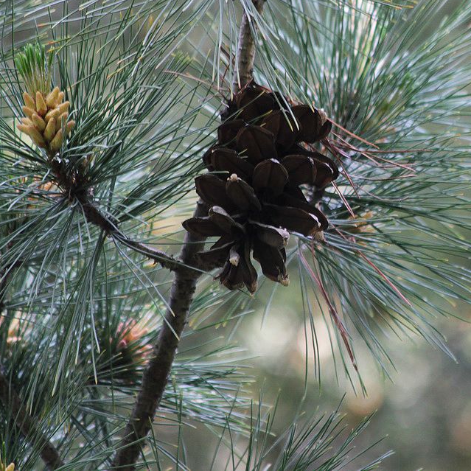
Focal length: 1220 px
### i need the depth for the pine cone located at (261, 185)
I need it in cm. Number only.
48.1

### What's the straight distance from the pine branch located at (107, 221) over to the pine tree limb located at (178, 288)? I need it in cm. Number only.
4.5

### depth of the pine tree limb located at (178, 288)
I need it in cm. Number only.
50.9

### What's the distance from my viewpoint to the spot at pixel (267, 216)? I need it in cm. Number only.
48.8

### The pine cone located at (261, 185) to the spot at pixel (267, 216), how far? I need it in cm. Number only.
1.4

